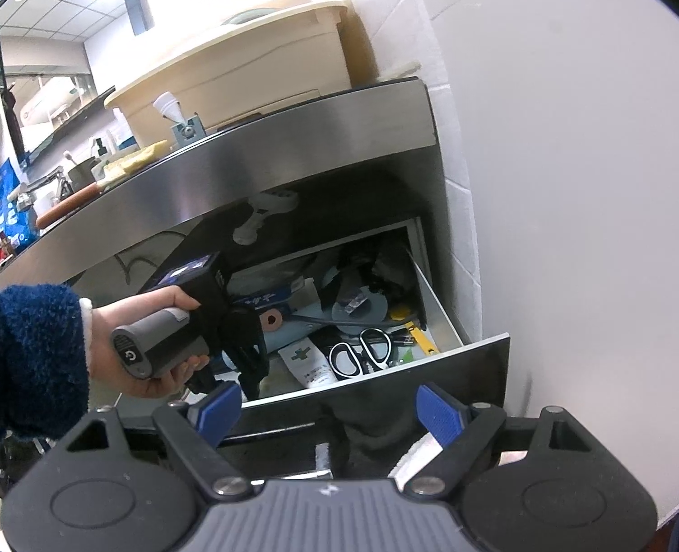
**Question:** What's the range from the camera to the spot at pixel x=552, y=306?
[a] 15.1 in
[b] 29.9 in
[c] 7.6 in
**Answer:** c

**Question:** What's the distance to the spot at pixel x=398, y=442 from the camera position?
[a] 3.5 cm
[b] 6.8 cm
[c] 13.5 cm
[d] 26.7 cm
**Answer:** d

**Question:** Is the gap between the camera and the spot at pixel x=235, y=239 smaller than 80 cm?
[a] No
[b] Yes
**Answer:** b

